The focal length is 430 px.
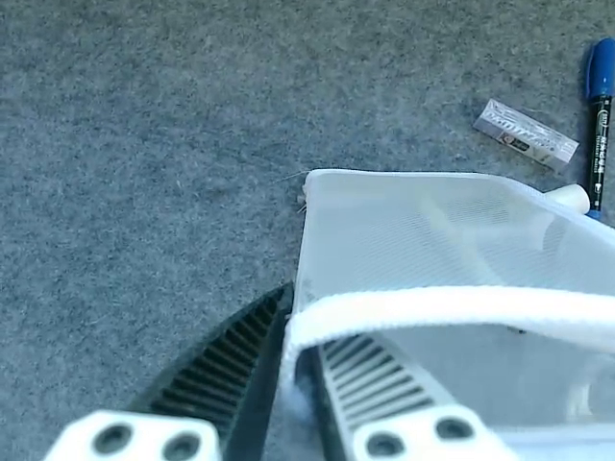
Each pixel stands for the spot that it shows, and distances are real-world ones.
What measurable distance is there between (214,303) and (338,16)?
0.22 m

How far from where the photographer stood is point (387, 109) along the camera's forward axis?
0.971 ft

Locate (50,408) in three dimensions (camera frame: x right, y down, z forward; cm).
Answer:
(-16.7, 11.6, 28.2)

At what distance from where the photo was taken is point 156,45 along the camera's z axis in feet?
1.06

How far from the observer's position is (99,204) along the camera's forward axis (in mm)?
306

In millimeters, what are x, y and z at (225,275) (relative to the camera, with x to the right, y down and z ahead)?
(-54, 30, 287)

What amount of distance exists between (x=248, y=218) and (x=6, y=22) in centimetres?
26.2

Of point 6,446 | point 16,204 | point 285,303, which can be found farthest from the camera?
point 16,204

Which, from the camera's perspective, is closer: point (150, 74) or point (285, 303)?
point (285, 303)

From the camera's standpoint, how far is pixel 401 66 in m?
0.30

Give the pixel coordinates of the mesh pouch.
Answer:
[433, 240]

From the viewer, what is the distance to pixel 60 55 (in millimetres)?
332

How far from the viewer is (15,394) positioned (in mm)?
286

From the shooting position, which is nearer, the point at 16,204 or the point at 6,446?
the point at 6,446

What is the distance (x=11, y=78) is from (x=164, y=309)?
22.1 centimetres

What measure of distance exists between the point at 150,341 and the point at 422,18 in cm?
28.7

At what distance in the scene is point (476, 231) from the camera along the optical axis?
25.2 cm

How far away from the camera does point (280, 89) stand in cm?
30.7
